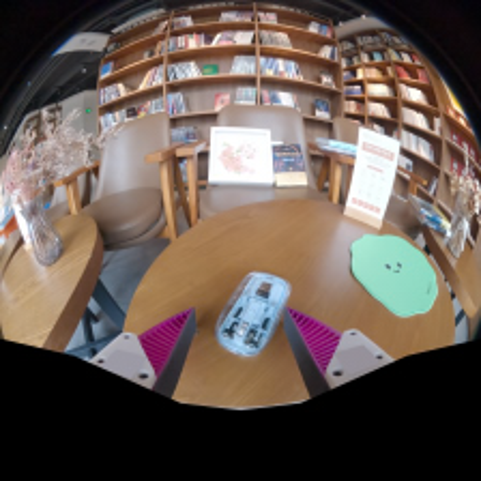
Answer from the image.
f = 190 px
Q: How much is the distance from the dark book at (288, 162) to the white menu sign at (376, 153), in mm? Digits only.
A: 556
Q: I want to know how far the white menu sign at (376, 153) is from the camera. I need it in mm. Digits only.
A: 295
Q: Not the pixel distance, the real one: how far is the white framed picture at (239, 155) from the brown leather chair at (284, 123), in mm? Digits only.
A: 316
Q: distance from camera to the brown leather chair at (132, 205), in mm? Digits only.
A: 680
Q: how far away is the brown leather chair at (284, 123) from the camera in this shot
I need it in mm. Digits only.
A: 824
